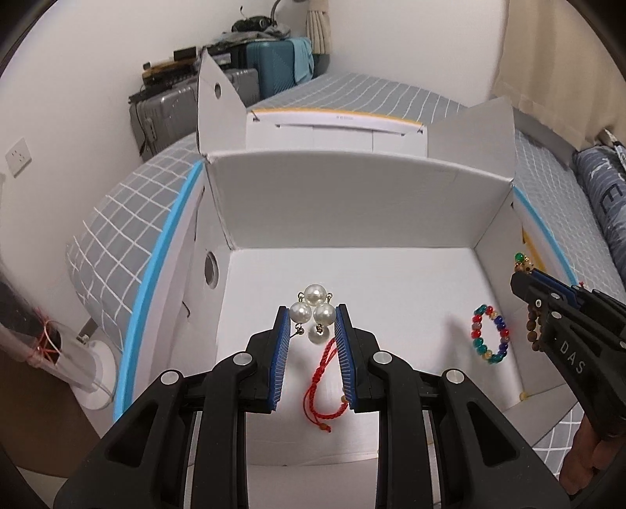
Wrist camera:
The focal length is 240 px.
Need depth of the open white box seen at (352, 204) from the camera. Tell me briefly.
The estimated depth of the open white box seen at (352, 204) from the camera is 22cm.
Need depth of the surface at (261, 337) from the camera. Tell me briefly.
The estimated depth of the surface at (261, 337) from the camera is 9cm.
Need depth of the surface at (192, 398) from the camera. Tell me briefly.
The estimated depth of the surface at (192, 398) from the camera is 6cm.
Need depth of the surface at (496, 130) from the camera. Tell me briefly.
The estimated depth of the surface at (496, 130) from the camera is 21cm.
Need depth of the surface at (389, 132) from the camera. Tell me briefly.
The estimated depth of the surface at (389, 132) from the camera is 39cm.
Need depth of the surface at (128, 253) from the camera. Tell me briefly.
The estimated depth of the surface at (128, 253) from the camera is 25cm.
